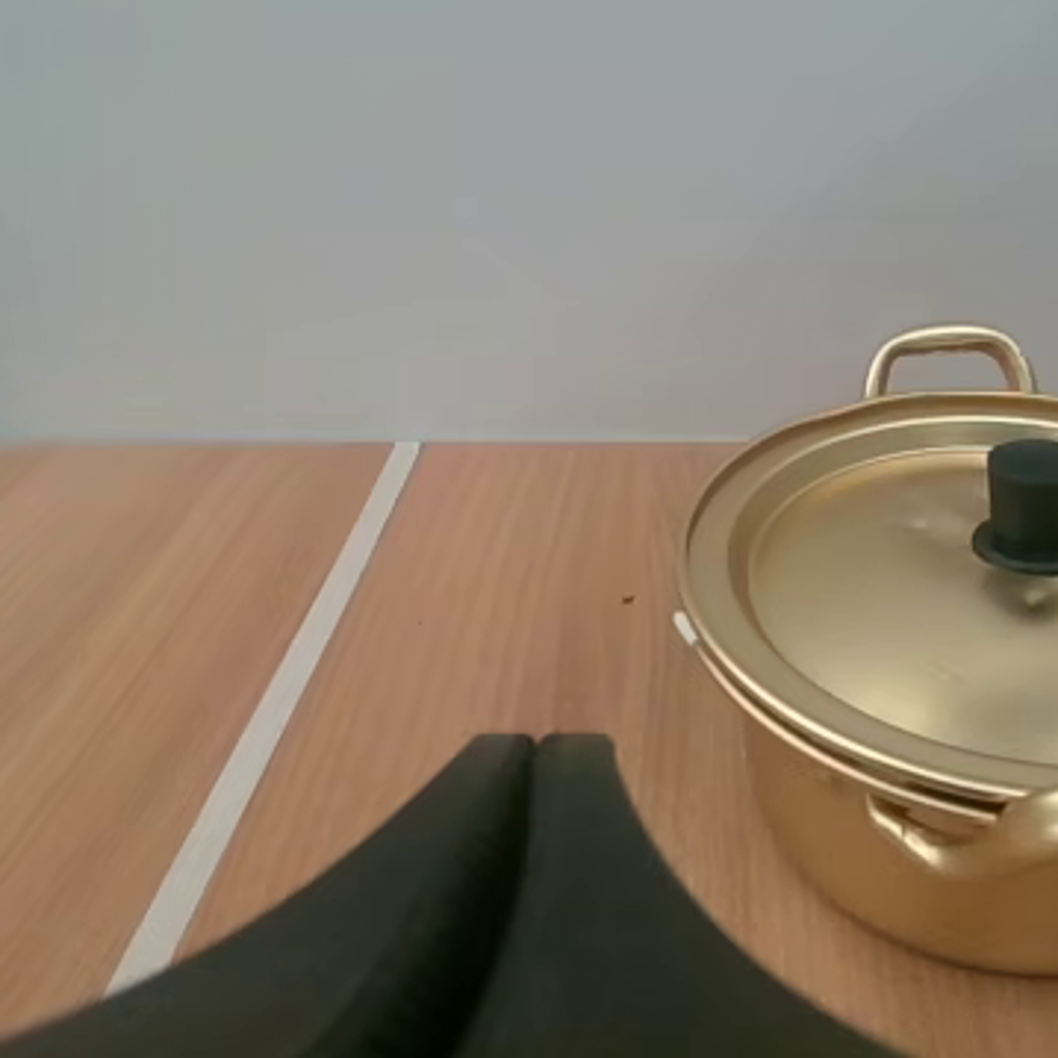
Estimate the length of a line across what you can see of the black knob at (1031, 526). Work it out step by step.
Real span ≈ 3.2 cm
Opposite edges: (1031, 440), (1031, 576)
Span in the image = 576 − 440 = 136 px
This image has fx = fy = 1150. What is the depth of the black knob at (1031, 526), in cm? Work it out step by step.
Depth = focal length × real span ÷ span in the image = 1150 × 3.2 ÷ 136 = 27.1 cm
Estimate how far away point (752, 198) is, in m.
0.437
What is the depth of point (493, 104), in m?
0.424
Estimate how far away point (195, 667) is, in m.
0.370
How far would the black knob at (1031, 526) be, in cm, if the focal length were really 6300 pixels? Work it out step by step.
Depth = focal length × real span ÷ span in the image = 6300 × 3.2 ÷ 136 = 148.2 cm
